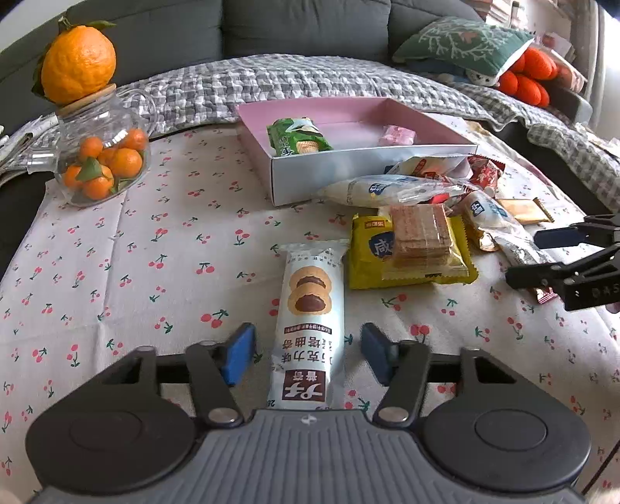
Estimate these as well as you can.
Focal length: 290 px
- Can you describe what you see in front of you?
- Packaged snacks lie on a cherry-print tablecloth beside an open box and a glass jar of small orange fruits, with a dark sofa behind and black gripper jaws with blue tips in front.
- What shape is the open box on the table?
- Rectangular and shallow
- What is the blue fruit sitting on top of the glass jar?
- The fruit on top of the jar is orange, not blue, and it looks like a large orange or mandarin.
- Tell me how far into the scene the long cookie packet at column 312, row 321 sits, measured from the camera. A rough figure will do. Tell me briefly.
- Depth: 13 cm.
